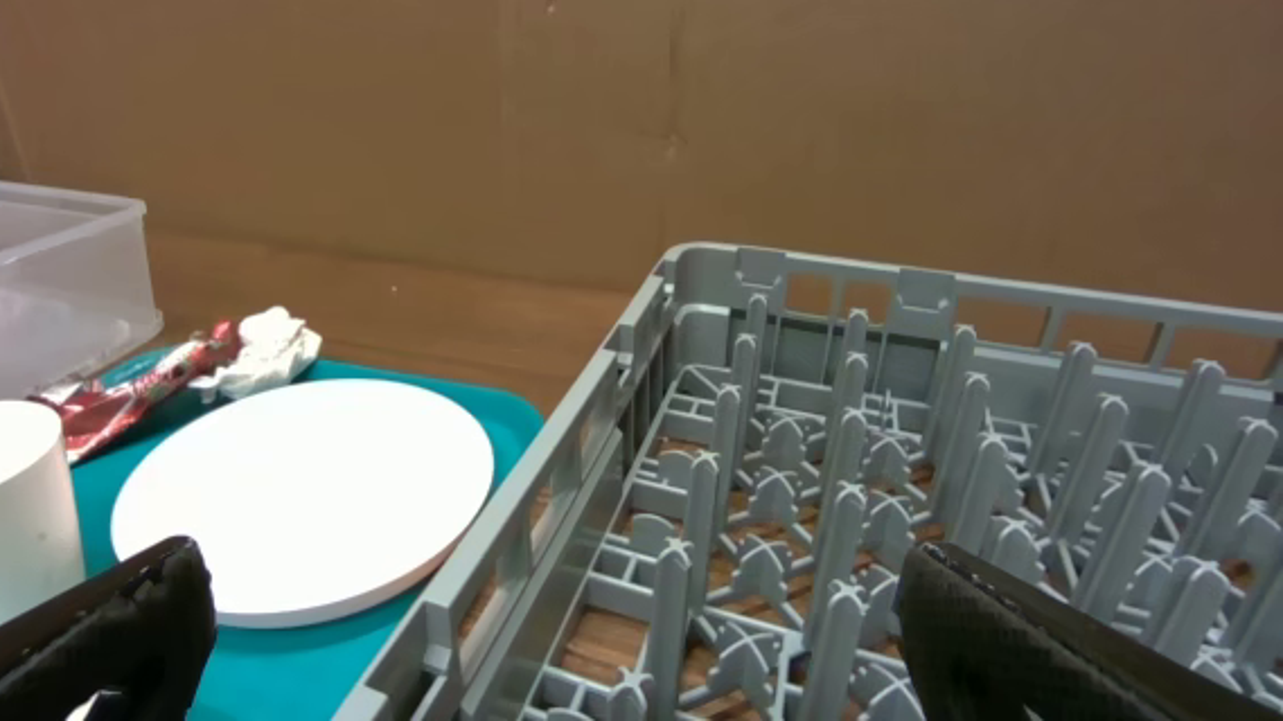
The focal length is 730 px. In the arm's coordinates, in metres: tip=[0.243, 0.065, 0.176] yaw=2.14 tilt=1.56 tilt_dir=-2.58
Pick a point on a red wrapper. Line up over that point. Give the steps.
Red wrapper: pixel (98, 408)
Going straight down, the gripper lands: below the picture
Offset right in the picture ≈ -0.272 m
Offset up in the picture ≈ 0.294 m
Picture right, in the arm's axes = (cos(yaw), sin(yaw)) = (cos(2.14), sin(2.14)) = (-0.539, 0.842)
Picture up, in the arm's axes = (-sin(yaw), cos(yaw)) = (-0.842, -0.539)
Move = offset right · picture right + offset up · picture up = -0.272 · (-0.539, 0.842) + 0.294 · (-0.842, -0.539) = (-0.101, -0.387) m
New position = tip + move = (0.243, 0.065) + (-0.101, -0.387) = (0.142, -0.322) m
Length of the move = √((-0.101)² + (-0.387)²) = 0.400 m
Already lined up (within 0.02 m)? 0.400 ≥ 0.02, so no
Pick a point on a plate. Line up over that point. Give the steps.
Plate: pixel (323, 483)
Going straight down, the gripper lands: below the picture
Offset right in the picture ≈ -0.128 m
Offset up in the picture ≈ 0.253 m
Picture right, in the arm's axes = (cos(yaw), sin(yaw)) = (cos(2.14), sin(2.14)) = (-0.539, 0.842)
Picture up, in the arm's axes = (-sin(yaw), cos(yaw)) = (-0.842, -0.539)
Move = offset right · picture right + offset up · picture up = -0.128 · (-0.539, 0.842) + 0.253 · (-0.842, -0.539) = (-0.144, -0.244) m
New position = tip + move = (0.243, 0.065) + (-0.144, -0.244) = (0.099, -0.179) m
Length of the move = √((-0.144)² + (-0.244)²) = 0.283 m
Already lined up (within 0.02 m)? 0.283 ≥ 0.02, so no
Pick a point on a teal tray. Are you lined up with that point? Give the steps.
Teal tray: pixel (282, 674)
Going straight down, the gripper lands: below the picture
Offset right in the picture ≈ -0.110 m
Offset up in the picture ≈ 0.133 m
Picture right, in the arm's axes = (cos(yaw), sin(yaw)) = (cos(2.14), sin(2.14)) = (-0.539, 0.842)
Picture up, in the arm's axes = (-sin(yaw), cos(yaw)) = (-0.842, -0.539)
Move = offset right · picture right + offset up · picture up = -0.110 · (-0.539, 0.842) + 0.133 · (-0.842, -0.539) = (-0.053, -0.164) m
New position = tip + move = (0.243, 0.065) + (-0.053, -0.164) = (0.190, -0.099) m
Length of the move = √((-0.053)² + (-0.164)²) = 0.172 m
Lined up (within 0.02 m)? 0.172 ≥ 0.02, so no
